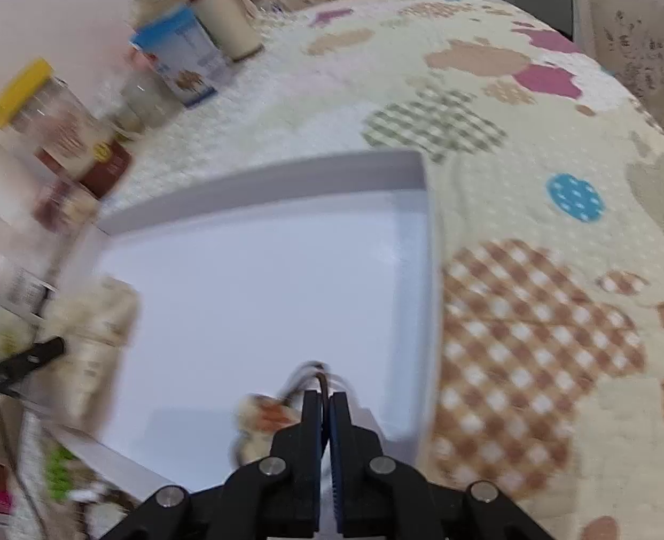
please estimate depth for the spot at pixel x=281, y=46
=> 49.2 cm
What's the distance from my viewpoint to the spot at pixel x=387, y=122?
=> 25.5 cm
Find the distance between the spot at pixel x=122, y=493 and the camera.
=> 14.6 cm
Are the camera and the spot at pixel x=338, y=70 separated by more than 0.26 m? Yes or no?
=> yes
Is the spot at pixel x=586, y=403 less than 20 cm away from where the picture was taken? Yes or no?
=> yes
